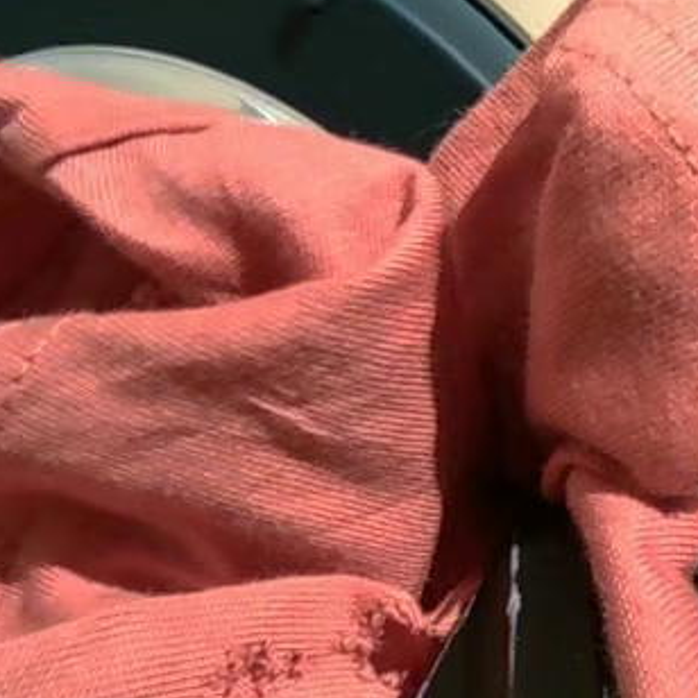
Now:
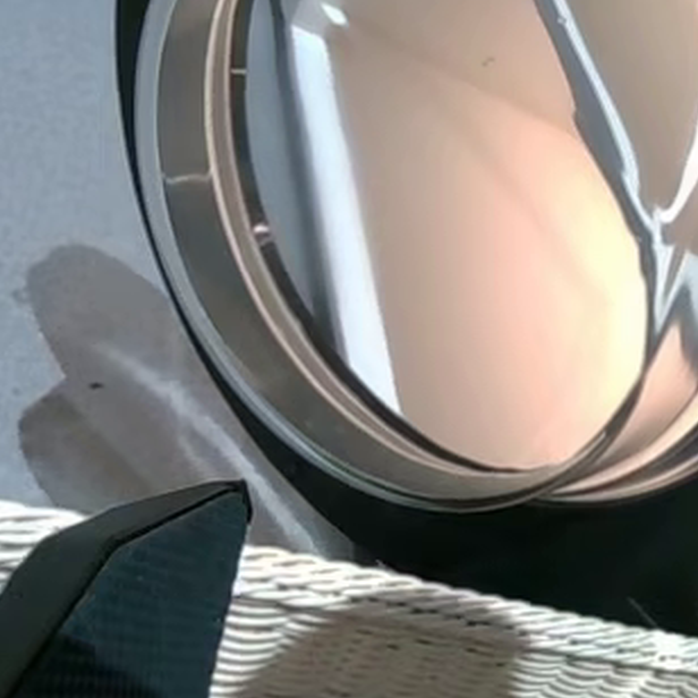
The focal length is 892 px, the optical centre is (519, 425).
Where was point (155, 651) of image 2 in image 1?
on the gripper
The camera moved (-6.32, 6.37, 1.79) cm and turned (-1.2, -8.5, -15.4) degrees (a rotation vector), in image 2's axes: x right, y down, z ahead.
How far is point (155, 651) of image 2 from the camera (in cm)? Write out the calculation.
In image 1: it moves with the camera, so can't triangulate
Estimated depth ~ 8.7 cm
